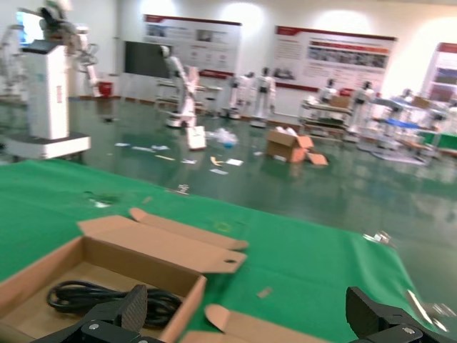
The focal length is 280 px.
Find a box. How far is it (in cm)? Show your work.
Position in the image: (289, 146)
Endpoints: (267, 143), (306, 150)
Span in the image = √((306 - 267)² + (150 - 143)²) = 40 px
Real span ≈ 62.5 cm
Depth = focal length · real span / span in the image = 280 · 62.5 / 40 = 437.5 cm
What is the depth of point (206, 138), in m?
5.139
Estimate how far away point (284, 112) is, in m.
6.462
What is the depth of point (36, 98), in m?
2.695
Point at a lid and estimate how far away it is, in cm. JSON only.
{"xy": [191, 254], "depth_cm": 53.5}
